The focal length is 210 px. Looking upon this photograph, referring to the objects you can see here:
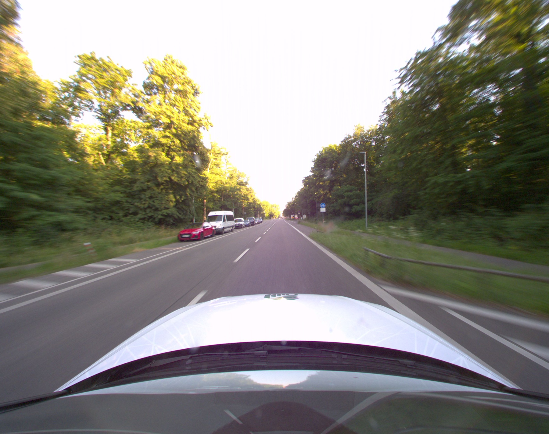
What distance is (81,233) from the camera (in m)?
13.4

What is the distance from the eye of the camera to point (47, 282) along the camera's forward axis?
565 centimetres

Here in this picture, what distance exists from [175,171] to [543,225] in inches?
1033

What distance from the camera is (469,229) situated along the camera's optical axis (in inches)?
425

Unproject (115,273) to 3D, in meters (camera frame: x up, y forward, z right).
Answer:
(-1.69, 6.05, -4.79)

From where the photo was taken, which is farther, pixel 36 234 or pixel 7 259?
pixel 36 234

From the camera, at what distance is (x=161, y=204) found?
22028 mm

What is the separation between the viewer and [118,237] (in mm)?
15830

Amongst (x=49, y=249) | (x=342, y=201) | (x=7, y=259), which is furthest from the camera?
(x=342, y=201)

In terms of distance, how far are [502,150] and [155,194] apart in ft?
93.2

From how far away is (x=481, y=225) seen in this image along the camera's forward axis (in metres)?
10.2

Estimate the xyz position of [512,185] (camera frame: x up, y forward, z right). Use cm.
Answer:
(165, 1140, 1299)

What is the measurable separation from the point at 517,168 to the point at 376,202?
43.8ft

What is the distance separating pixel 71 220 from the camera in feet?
43.2

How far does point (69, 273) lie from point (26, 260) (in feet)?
18.6

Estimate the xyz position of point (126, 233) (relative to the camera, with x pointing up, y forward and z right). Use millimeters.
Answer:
(-1404, 16690, -12364)

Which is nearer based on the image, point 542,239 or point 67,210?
point 542,239

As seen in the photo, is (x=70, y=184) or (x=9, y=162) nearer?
(x=9, y=162)

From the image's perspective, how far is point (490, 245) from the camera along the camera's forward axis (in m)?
9.18

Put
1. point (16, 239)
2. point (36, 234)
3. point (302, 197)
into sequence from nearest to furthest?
point (16, 239) → point (36, 234) → point (302, 197)

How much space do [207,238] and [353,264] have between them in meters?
12.5

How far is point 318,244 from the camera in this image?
1117cm

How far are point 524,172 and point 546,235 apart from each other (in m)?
5.72
